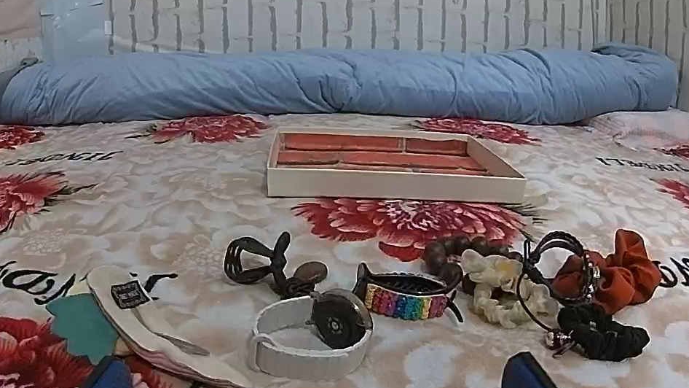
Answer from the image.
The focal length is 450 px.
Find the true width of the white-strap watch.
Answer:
7.2 cm
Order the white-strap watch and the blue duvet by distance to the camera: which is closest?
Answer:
the white-strap watch
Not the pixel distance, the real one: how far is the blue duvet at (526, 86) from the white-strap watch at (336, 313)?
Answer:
100.8 cm
